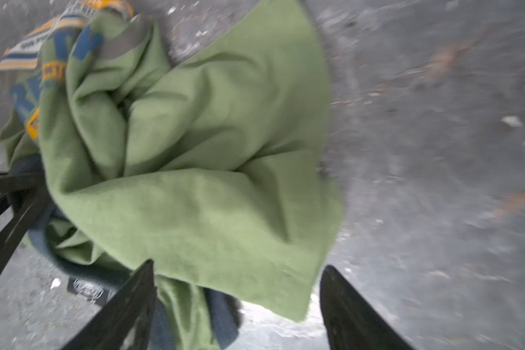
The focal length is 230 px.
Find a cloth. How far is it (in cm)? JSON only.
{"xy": [181, 153], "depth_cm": 18.7}
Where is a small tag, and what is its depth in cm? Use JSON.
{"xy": [90, 291], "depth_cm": 21.0}
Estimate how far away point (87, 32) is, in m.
0.173
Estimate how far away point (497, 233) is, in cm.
15.5
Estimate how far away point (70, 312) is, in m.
0.231
